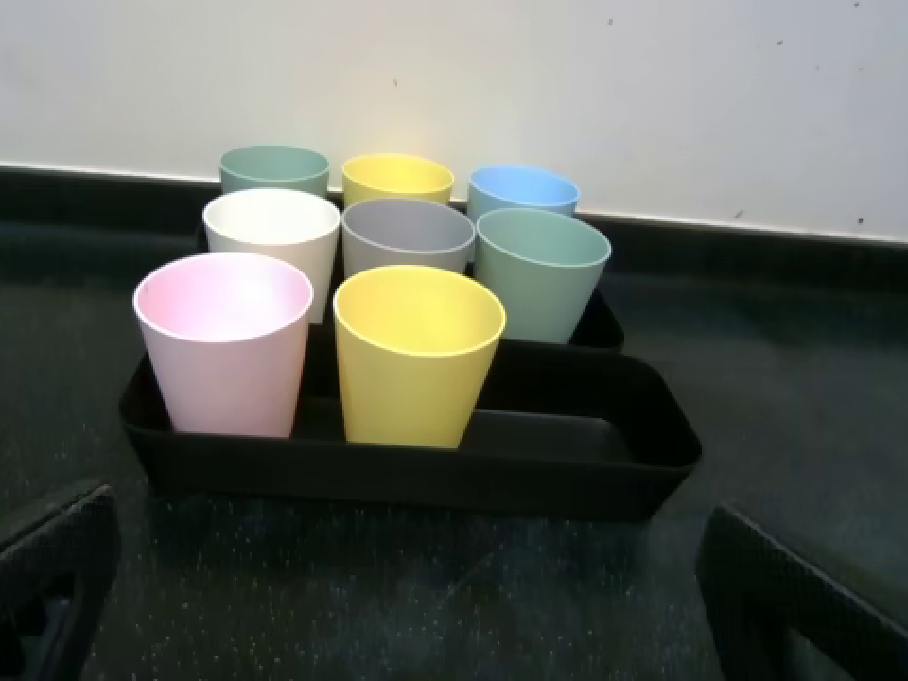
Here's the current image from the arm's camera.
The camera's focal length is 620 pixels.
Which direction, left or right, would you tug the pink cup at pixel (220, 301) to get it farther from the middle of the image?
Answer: left
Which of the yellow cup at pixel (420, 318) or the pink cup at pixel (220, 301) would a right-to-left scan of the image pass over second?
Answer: the pink cup
